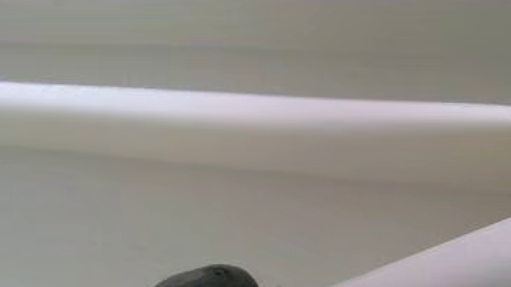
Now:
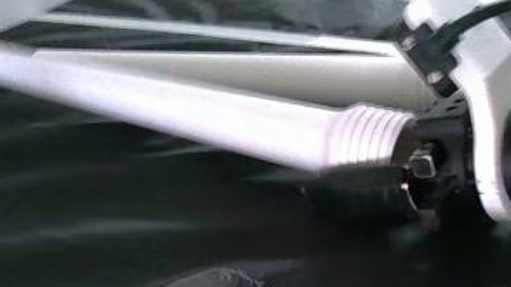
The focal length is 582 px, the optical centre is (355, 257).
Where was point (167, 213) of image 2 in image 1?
out of view
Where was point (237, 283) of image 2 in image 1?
on the gripper
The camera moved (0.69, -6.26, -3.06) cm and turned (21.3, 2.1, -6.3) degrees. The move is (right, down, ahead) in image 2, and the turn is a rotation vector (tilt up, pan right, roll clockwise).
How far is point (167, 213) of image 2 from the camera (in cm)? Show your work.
Same point in image 1: out of view, so can't triangulate
Depth ≈ 39.6 cm
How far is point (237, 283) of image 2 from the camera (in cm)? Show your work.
Same point in image 1: it moves with the camera, so can't triangulate
Depth ≈ 9.2 cm
